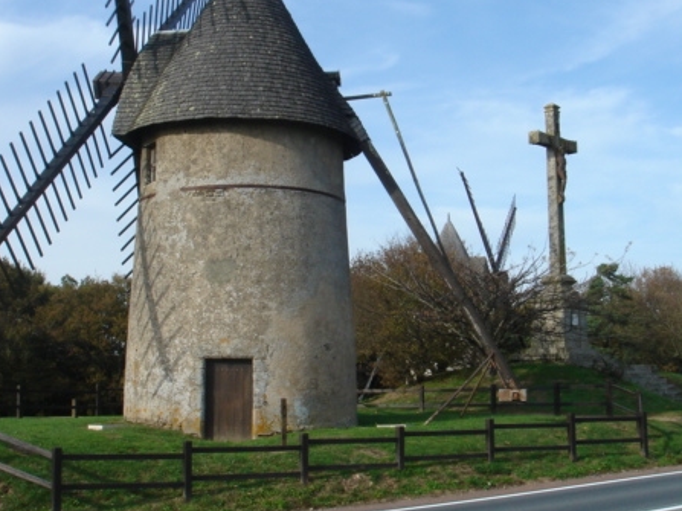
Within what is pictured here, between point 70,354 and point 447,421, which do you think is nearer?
point 447,421

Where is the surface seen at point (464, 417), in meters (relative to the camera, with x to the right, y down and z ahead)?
(3.15, 4.12, 25.37)

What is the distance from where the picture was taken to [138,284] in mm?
22416

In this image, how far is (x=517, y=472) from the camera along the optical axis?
1915 centimetres

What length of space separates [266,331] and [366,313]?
2409 centimetres

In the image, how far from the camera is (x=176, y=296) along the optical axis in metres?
21.2

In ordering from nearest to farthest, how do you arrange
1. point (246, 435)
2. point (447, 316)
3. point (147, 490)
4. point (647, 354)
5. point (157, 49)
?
point (147, 490) → point (246, 435) → point (157, 49) → point (447, 316) → point (647, 354)

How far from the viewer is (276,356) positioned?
20773 millimetres

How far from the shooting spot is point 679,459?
71.0 ft

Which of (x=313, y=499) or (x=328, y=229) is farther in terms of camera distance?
(x=328, y=229)

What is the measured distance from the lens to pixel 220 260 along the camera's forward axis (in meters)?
20.9

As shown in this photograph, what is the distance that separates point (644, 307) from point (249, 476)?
4719 cm

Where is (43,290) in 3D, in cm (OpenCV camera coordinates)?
(-1290, 151, 4374)

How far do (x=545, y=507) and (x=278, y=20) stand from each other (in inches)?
529

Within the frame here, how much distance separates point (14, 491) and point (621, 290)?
44675mm

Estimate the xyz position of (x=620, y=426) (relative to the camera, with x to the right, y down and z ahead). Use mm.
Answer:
(6598, 4038, 23390)

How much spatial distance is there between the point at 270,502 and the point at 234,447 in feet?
4.62

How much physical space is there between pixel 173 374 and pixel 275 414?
231 centimetres

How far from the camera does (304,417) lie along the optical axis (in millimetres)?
20872

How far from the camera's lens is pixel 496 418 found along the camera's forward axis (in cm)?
2387

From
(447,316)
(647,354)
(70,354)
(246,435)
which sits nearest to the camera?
(246,435)

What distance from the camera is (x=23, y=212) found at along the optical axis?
2227 centimetres
